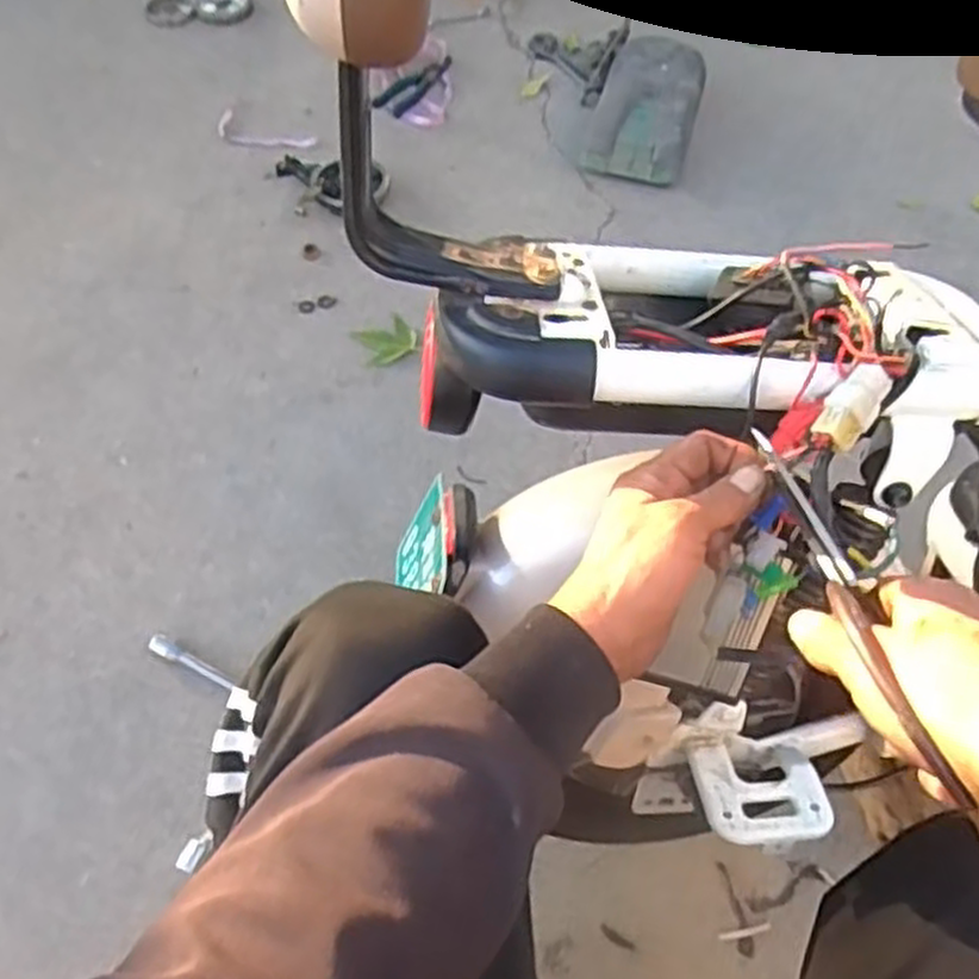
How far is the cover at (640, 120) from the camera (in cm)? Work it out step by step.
Edges: (663, 37), (623, 179)
True span ≈ 24.9 cm
Span in the image = √((663 − 623)² + (179 − 37)²) = 148 px
Focal length ≈ 880 px
Depth = focal length × true span / span in the image = 880 × 24.9 / 148 = 148.1 cm
